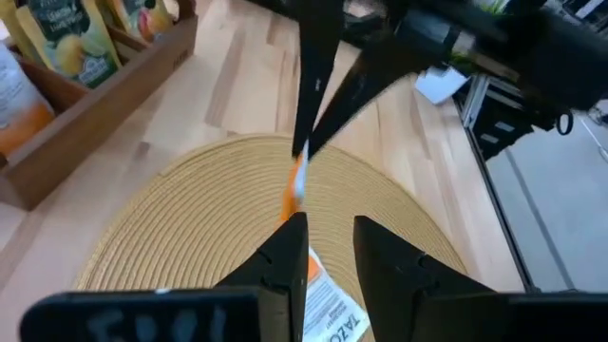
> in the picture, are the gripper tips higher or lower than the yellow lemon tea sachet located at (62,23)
Lower.
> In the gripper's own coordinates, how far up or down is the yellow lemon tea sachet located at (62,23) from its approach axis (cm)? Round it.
8 centimetres up.
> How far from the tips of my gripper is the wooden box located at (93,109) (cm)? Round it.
22 centimetres.
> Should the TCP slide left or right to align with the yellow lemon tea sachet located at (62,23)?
Left.
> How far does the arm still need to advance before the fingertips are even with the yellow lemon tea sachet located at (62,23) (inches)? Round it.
6 inches.
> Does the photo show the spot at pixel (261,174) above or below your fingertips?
Above.
